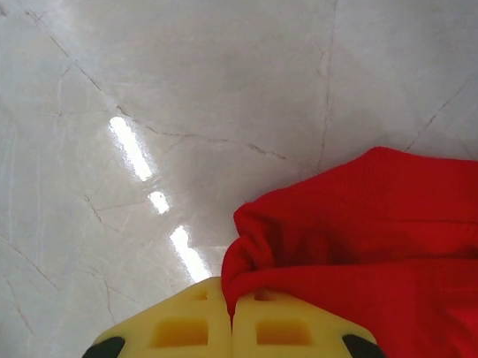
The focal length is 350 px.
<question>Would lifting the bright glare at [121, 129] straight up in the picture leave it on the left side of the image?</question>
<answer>Yes</answer>
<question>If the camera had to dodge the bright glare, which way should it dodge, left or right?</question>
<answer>Right</answer>
